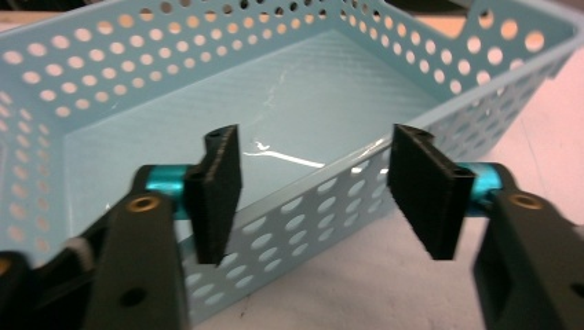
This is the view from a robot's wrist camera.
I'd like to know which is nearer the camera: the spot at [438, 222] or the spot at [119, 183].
spot at [438, 222]
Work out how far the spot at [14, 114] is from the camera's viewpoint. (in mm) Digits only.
196
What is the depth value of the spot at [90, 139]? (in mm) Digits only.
242
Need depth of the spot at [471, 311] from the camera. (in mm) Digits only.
139
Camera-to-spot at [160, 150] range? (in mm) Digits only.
225
